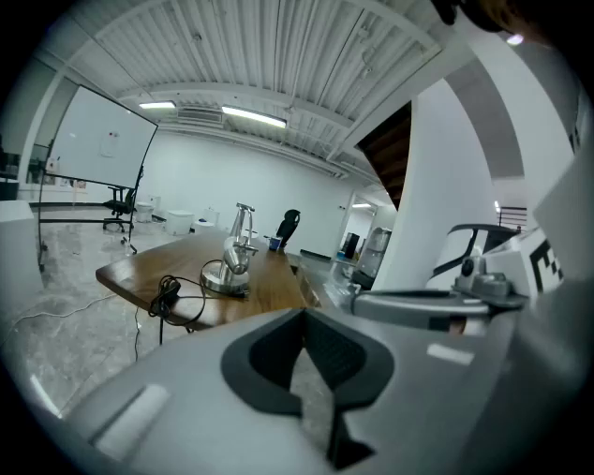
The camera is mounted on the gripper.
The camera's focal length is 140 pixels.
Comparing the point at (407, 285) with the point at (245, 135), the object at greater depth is the point at (245, 135).
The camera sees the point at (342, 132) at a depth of 2.04 m.
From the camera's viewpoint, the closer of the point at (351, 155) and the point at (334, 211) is the point at (351, 155).
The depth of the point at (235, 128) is 2.67 m.
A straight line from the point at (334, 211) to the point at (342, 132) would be 1.77 m long.
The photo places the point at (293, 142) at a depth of 2.85 m.
